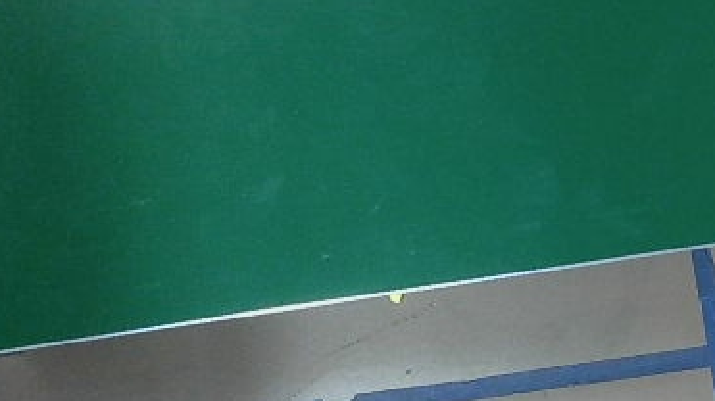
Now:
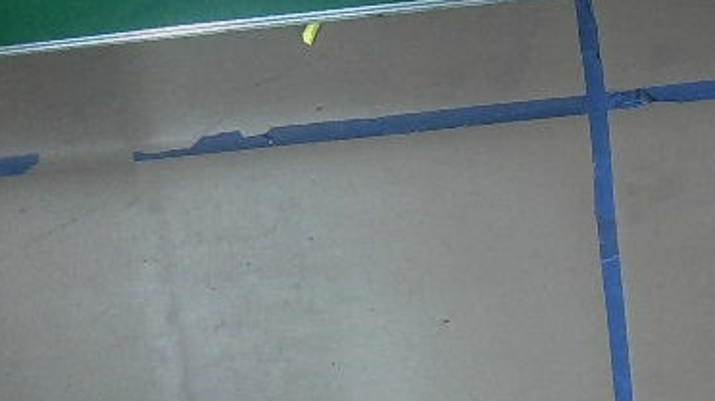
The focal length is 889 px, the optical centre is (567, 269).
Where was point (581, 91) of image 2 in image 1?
[702, 341]
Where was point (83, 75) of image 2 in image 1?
[158, 345]
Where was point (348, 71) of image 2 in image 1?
[440, 331]
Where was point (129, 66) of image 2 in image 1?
[206, 334]
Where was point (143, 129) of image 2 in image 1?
[219, 400]
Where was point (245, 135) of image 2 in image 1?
out of view
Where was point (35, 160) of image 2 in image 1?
out of view
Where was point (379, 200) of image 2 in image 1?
out of view
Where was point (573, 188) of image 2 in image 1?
out of view
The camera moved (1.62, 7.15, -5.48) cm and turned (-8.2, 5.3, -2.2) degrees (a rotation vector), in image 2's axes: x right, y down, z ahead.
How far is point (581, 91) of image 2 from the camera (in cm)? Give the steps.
Match in image 1: (702, 341)
Lens distortion: small
Without the rotation = (702, 341) rotated by (8.2, -5.3, 2.2) degrees = (618, 217)
Disparity in y = 217 − 91 = 126 px
Pixels from centre = 217 − 269 = -52 px
Depth = (focal length × move down − pixels from centre × move ahead) ÷ disparity = (889 × 7.15 − (-52) × (-5.48)) ÷ 126 = (6356.35 − 284.96) ÷ 126 = 6071.39 ÷ 126 = 48.2 cm
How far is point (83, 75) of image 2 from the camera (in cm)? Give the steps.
Match in image 1: (158, 345)
Lens distortion: small
Without the rotation = (158, 345) rotated by (8.2, -5.3, 2.2) degrees = (54, 200)
Disparity in y = 200 − 75 = 125 px
Pixels from centre = 200 − 269 = -69 px
Depth = (focal length × move down − pixels from centre × move ahead) ÷ disparity = (889 × 7.15 − (-69) × (-5.48)) ÷ 125 = (6356.35 − 378.12) ÷ 125 = 5978.23 ÷ 125 = 47.8 cm
